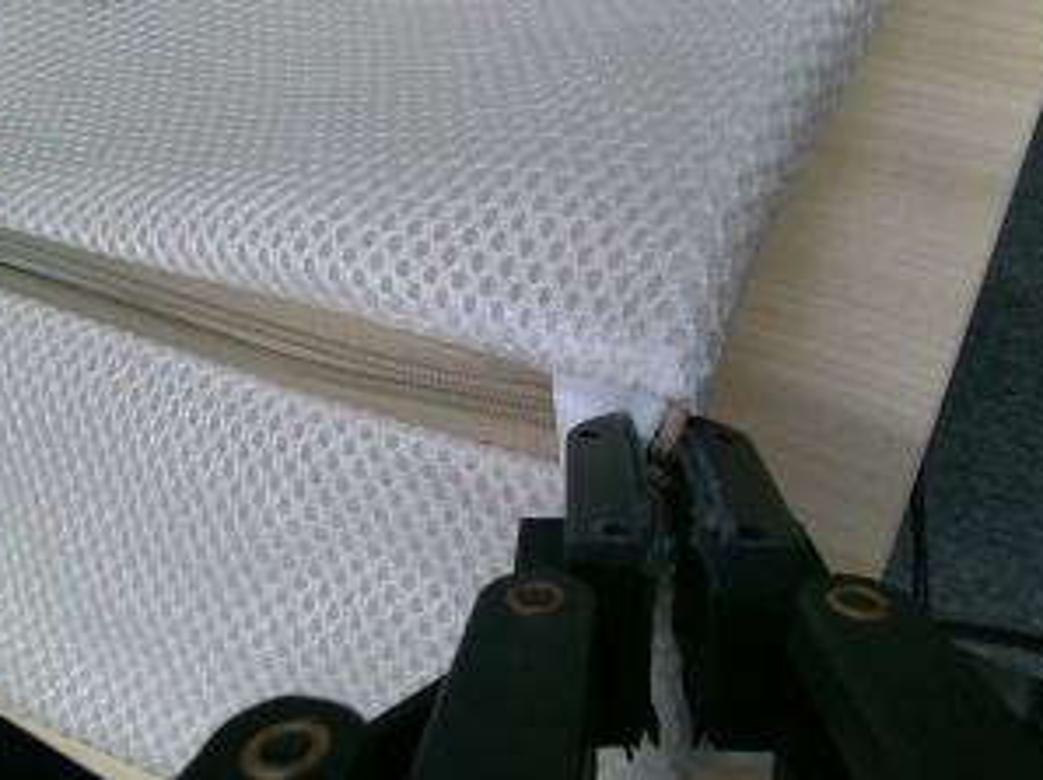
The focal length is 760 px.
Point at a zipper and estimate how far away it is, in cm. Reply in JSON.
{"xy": [369, 365], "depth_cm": 14.7}
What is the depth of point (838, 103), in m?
0.16
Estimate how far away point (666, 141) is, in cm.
11.6
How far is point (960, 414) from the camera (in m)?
0.79
